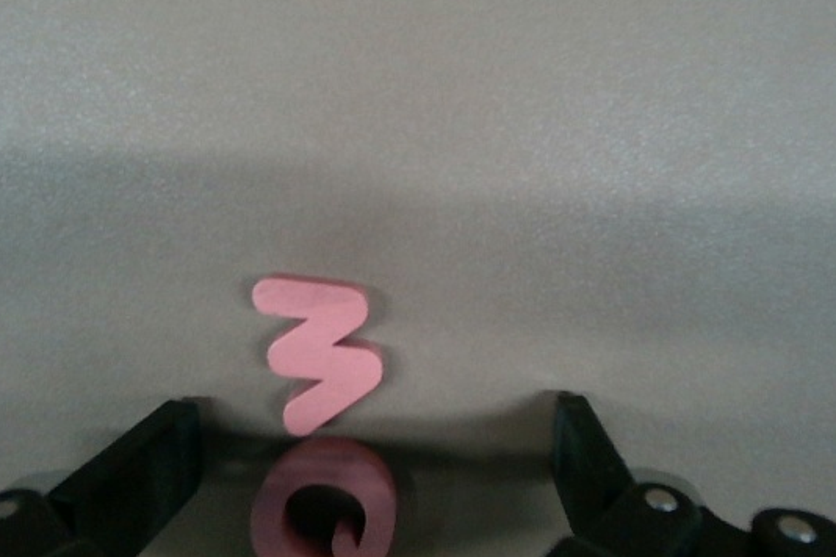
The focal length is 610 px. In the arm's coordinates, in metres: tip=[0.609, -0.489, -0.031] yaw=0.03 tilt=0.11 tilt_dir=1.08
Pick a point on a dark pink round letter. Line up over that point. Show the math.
Dark pink round letter: pixel (326, 504)
Spot straight below the gripper: (373, 425)
Offset right in the image ≈ -0.011 m
Offset up in the image ≈ -0.009 m
Image right, in the arm's axes = (cos(yaw), sin(yaw)) = (cos(0.03), sin(0.03)) = (1.000, 0.030)
Image up, in the arm's axes = (-sin(yaw), cos(yaw)) = (-0.030, 1.000)
Move = offset right · image right + offset up · image up = -0.011 · (1.000, 0.030) + (-0.009) · (-0.030, 1.000) = (-0.011, -0.009) m
Goal = tip + move = (0.609, -0.489) + (-0.011, -0.009) = (0.598, -0.498) m
Distance to move = √((-0.011)² + (-0.009)²) = 0.014 m
Lined up already (within 0.02 m)? 0.014 < 0.02, so yes
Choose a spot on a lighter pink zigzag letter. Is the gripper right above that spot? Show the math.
Lighter pink zigzag letter: pixel (318, 351)
Spot straight below the gripper: (373, 425)
Offset right in the image ≈ -0.012 m
Offset up in the image ≈ 0.028 m
Image right, in the arm's axes = (cos(yaw), sin(yaw)) = (cos(0.03), sin(0.03)) = (1.000, 0.030)
Image up, in the arm's axes = (-sin(yaw), cos(yaw)) = (-0.030, 1.000)
Move = offset right · image right + offset up · image up = -0.012 · (1.000, 0.030) + 0.028 · (-0.030, 1.000) = (-0.013, 0.028) m
Goal = tip + move = (0.609, -0.489) + (-0.013, 0.028) = (0.596, -0.461) m
Distance to move = √((-0.013)² + 0.028²) = 0.031 m
Lined up (within 0.02 m)? 0.031 ≥ 0.02, so no
